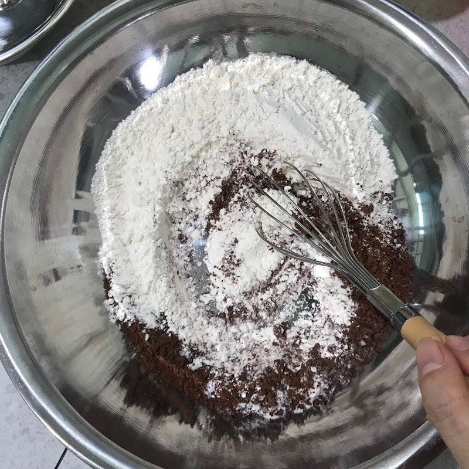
What's the depth to the surface at (x=328, y=67) in m? Tell me briefly. Answer: Looks like 0.318 m.
What's the 3D distance the surface at (x=379, y=130) to the wire whisk at (x=330, y=243) in m? Tell me briefly. Answer: Best guess: 0.079 m.
Give me the depth of the wire whisk at (x=330, y=243). Report lengths in m. Tell me briefly. Answer: 0.313 m from the camera.
